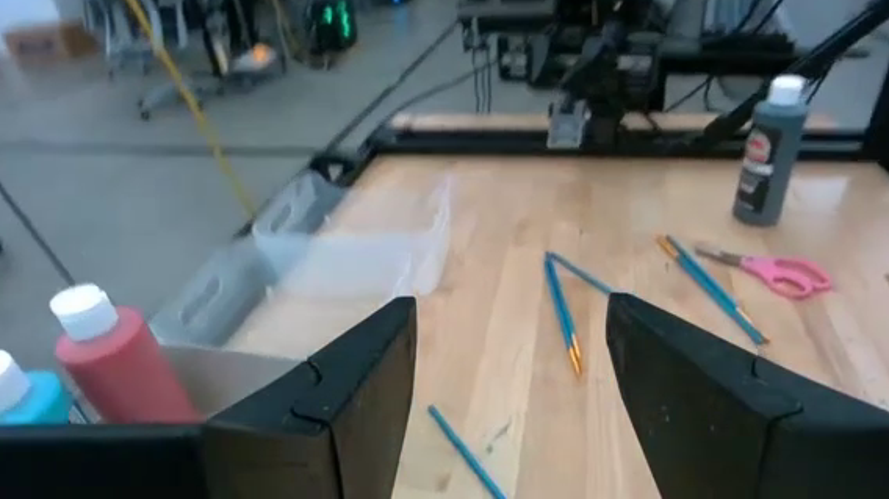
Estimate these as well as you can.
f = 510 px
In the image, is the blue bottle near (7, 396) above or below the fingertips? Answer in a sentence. In the image, the blue bottle near (7, 396) is below the fingertips.
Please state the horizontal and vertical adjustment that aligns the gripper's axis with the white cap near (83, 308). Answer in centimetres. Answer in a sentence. Move 23.8 centimetres to the left and 9.6 centimetres down.
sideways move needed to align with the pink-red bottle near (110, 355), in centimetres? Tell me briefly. Roughly 22.7 centimetres to the left.
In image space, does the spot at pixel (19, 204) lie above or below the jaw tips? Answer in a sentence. In the picture, the spot at pixel (19, 204) is above the jaw tips.
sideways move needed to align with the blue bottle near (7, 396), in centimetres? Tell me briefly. Roughly 25.1 centimetres to the left.
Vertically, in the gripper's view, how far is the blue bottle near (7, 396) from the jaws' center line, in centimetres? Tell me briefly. 12.2 centimetres down.
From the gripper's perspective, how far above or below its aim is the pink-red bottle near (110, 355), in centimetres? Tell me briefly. Approximately 12.7 centimetres down.
